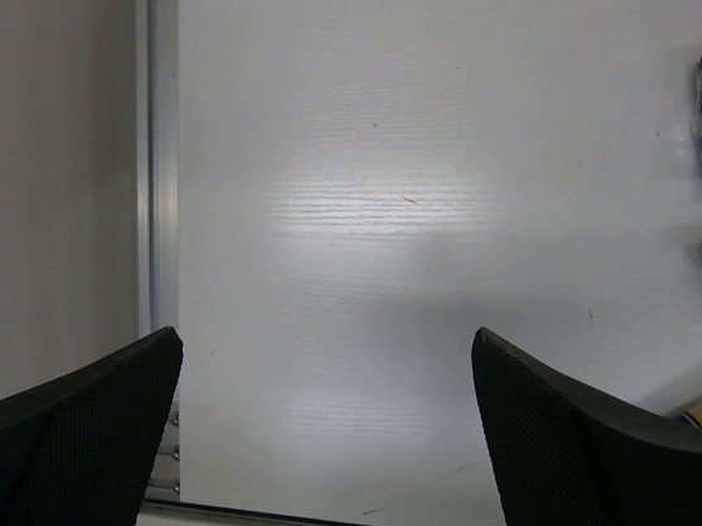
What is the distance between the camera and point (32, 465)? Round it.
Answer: 8 cm
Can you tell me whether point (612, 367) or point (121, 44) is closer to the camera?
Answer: point (612, 367)
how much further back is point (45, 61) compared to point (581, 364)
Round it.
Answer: 6 cm
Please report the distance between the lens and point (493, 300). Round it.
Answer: 35 cm
